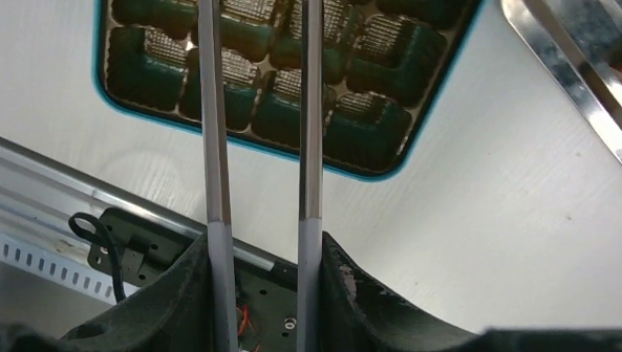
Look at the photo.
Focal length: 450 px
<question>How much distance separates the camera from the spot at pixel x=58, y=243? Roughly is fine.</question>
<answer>0.38 m</answer>
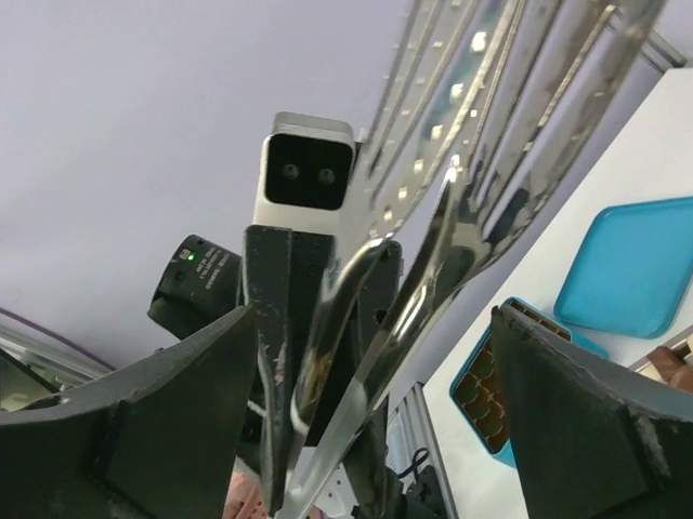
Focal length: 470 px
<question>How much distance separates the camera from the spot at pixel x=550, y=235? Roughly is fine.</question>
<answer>0.77 m</answer>
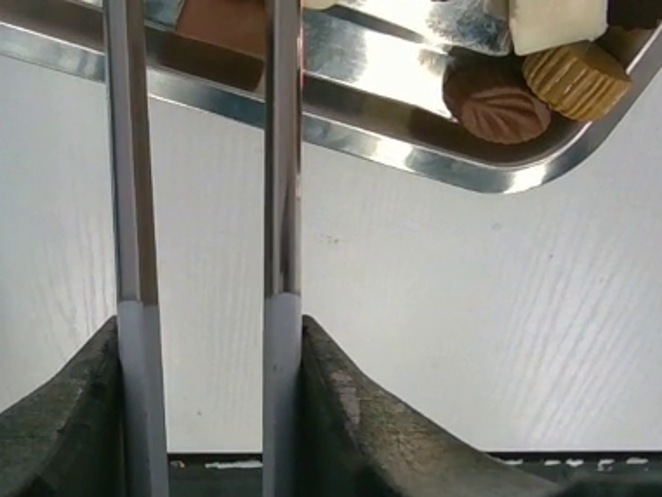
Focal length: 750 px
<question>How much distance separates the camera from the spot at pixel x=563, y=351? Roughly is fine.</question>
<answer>0.37 m</answer>
